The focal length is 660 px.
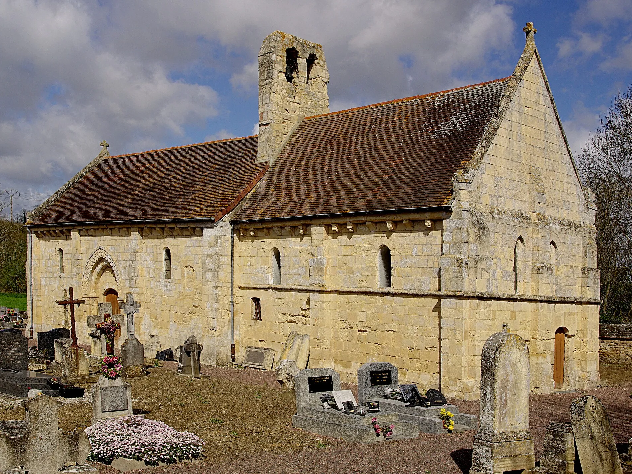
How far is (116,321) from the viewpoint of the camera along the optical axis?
81.3 ft

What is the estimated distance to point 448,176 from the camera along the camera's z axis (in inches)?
714

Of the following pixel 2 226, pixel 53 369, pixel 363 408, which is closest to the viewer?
pixel 363 408

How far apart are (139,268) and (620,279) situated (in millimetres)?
24988

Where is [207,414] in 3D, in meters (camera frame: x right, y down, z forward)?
(-2.51, 4.11, 15.36)

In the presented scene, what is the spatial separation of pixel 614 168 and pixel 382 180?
64.1 feet

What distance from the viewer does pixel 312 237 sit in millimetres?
21001

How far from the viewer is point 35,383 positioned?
16.6 meters

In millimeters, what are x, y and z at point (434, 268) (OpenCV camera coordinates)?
(3199, 850, 17972)

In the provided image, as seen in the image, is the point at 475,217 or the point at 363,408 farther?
the point at 475,217

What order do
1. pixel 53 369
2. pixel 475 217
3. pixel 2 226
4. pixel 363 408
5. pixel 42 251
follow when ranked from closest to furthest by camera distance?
pixel 363 408 < pixel 475 217 < pixel 53 369 < pixel 42 251 < pixel 2 226

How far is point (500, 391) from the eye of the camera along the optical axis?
33.2 feet

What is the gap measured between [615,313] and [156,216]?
79.5ft

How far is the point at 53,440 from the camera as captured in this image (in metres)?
10.1

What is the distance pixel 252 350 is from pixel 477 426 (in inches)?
413

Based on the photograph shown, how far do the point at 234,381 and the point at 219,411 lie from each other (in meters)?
4.15

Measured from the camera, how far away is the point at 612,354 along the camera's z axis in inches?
1036

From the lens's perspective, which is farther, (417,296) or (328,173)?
(328,173)

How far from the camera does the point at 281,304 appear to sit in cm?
2241

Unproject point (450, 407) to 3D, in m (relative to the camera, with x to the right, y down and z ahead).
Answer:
(2.92, 3.71, 14.47)

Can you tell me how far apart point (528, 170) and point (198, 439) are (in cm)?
1319

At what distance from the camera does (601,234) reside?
35892 mm

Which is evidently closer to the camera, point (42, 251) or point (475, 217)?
point (475, 217)
